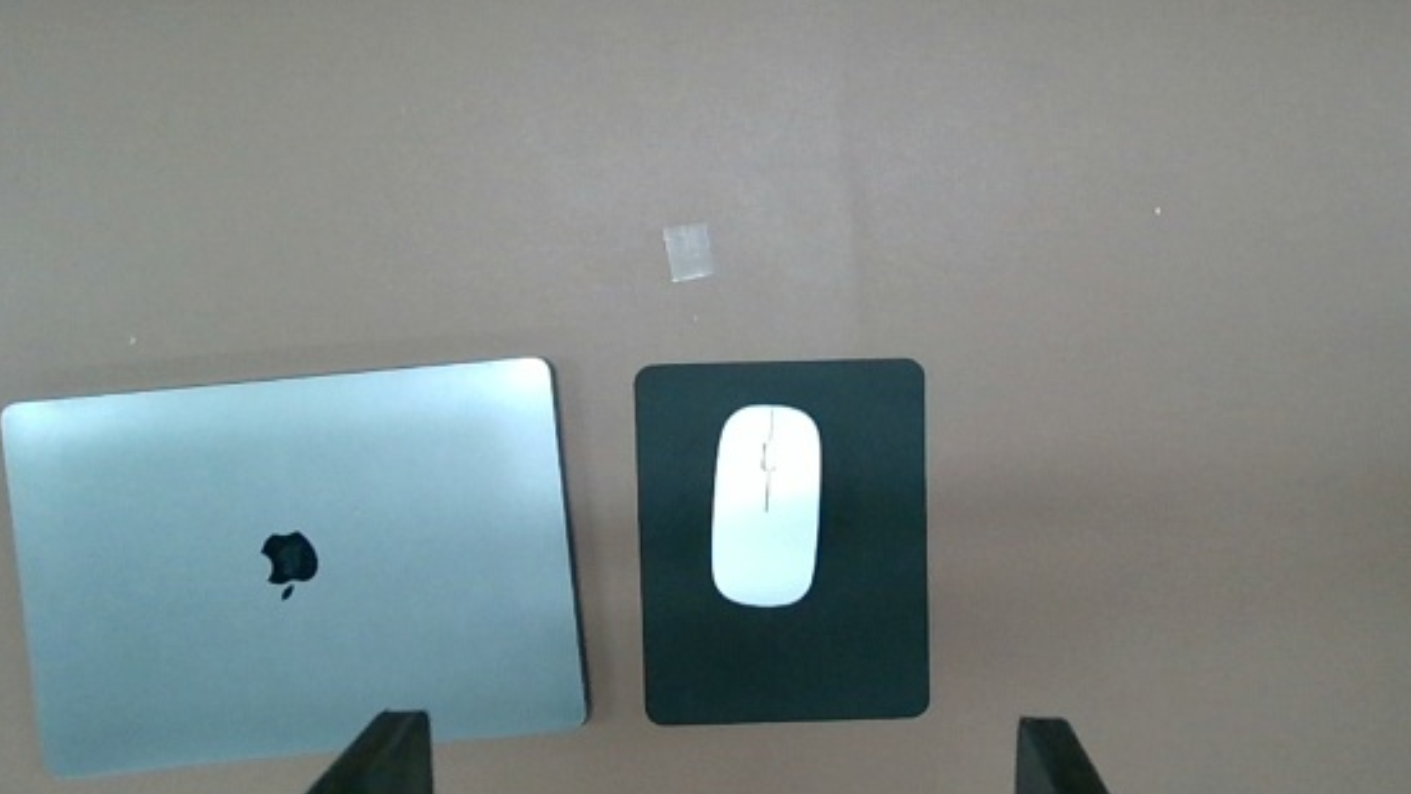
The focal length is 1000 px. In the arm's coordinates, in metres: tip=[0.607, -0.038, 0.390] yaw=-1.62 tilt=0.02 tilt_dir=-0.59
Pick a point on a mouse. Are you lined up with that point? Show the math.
Mouse: at (766, 475)
Going straight down, the gripper lands at: (765, 427)
Offset right in the image ≈ 0.000 m
Offset up in the image ≈ -0.026 m
Image right, in the arm's axes = (cos(yaw), sin(yaw)) = (cos(-1.62), sin(-1.62)) = (-0.049, -0.999)
Image up, in the arm's axes = (-sin(yaw), cos(yaw)) = (0.999, -0.049)
Move = offset right * image right + offset up * image up = 0.000 * (-0.049, -0.999) + (-0.026) * (0.999, -0.049) = (-0.026, 0.001) m
New position = tip + move = (0.607, -0.038) + (-0.026, 0.001) = (0.581, -0.037) m
Length of the move = sqrt((-0.026)^2 + 0.001^2) = 0.026 m
Lined up (within 0.02 m)? 0.026 >= 0.02, so no
